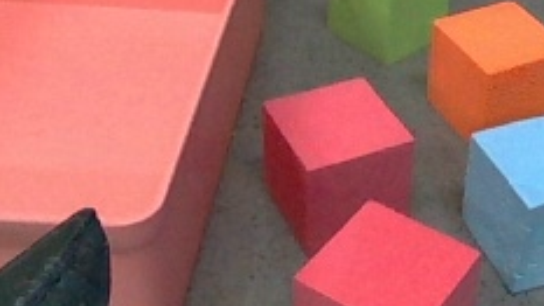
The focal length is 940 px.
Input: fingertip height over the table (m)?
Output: 0.277
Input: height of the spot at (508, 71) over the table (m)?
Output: 0.057
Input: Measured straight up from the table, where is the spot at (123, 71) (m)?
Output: 0.000
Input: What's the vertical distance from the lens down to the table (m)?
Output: 0.349
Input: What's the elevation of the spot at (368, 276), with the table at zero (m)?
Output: 0.058
